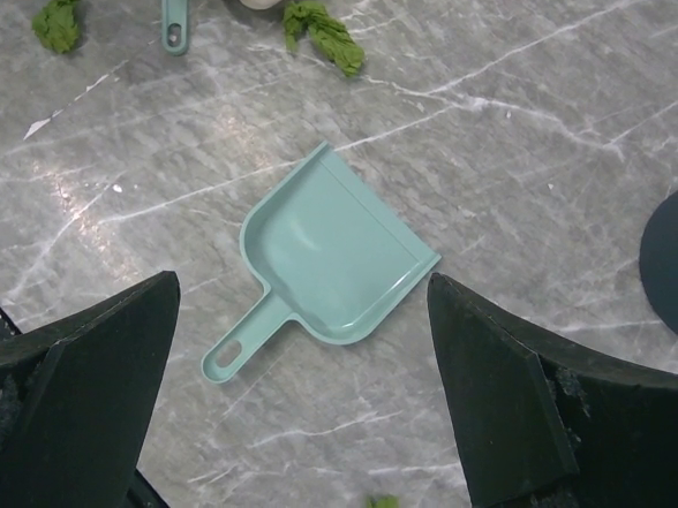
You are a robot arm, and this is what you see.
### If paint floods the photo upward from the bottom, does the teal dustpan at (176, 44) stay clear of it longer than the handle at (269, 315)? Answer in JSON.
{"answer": "yes"}

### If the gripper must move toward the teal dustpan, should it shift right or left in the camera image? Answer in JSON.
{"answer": "left"}

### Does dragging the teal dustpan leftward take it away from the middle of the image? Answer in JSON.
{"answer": "yes"}

